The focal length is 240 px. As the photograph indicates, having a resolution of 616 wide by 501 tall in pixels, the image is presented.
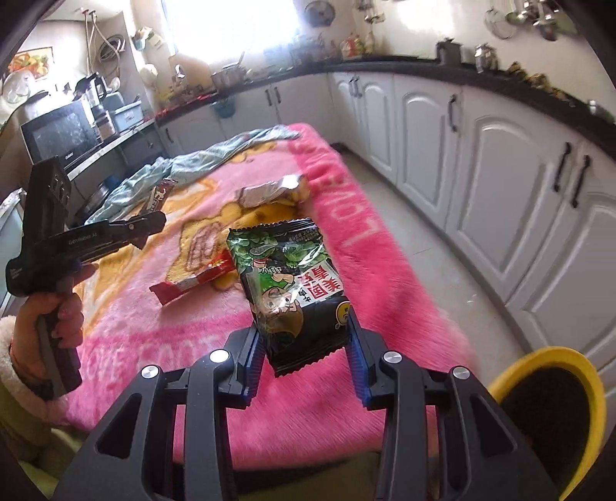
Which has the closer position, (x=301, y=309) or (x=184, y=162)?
(x=301, y=309)

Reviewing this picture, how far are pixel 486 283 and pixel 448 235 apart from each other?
0.252 meters

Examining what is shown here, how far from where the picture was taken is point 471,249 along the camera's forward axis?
711 mm

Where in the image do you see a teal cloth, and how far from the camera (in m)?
(200, 162), 0.573 m

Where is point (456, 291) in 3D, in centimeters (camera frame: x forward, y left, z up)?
(76.4, -57.8, -14.4)

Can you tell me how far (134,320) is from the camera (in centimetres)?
24.5

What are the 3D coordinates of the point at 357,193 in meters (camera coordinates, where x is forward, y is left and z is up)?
(0.340, -0.077, 0.091)

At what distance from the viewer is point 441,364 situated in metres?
0.151

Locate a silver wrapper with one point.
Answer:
[270,191]

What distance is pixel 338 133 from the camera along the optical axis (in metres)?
1.664

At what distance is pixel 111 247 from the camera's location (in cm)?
20.7

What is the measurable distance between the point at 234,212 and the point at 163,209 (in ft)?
0.718

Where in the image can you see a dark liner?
[554, 405]

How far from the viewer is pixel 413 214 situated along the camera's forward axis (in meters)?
1.095

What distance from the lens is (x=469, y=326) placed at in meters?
0.659

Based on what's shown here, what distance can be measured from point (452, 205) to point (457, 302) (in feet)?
1.188

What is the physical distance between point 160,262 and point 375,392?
0.356 meters

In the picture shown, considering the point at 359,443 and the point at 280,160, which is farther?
the point at 280,160

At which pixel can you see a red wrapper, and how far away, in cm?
[196,281], 25.7 cm

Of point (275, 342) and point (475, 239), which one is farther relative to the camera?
point (475, 239)

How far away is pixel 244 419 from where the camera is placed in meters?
0.152
